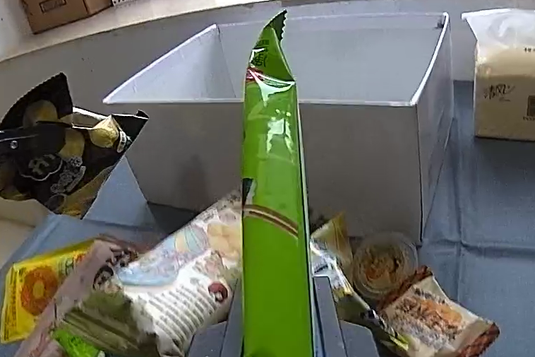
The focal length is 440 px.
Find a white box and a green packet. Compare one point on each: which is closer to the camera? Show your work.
White box: pixel (374, 78), depth: about 46.4 cm
Green packet: pixel (276, 218), depth: about 9.0 cm
Depths: 9.0 < 46.4
Answer: green packet
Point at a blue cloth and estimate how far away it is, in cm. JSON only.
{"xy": [515, 240], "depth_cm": 29.6}
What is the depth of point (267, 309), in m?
0.081
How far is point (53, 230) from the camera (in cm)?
44.1
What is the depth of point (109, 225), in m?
0.426
